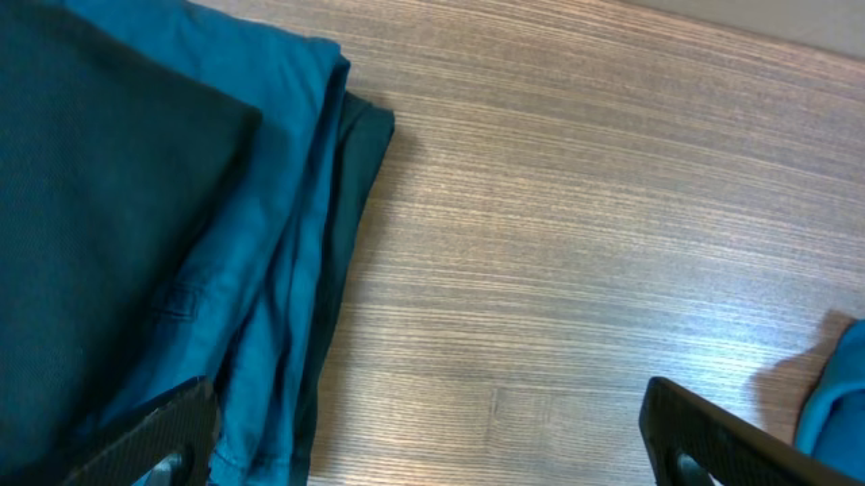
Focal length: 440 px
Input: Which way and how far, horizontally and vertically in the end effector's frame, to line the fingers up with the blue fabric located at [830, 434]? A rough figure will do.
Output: The gripper should go 27 cm right and 17 cm down.
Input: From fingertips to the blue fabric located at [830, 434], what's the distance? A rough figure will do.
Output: It measures 35 cm.
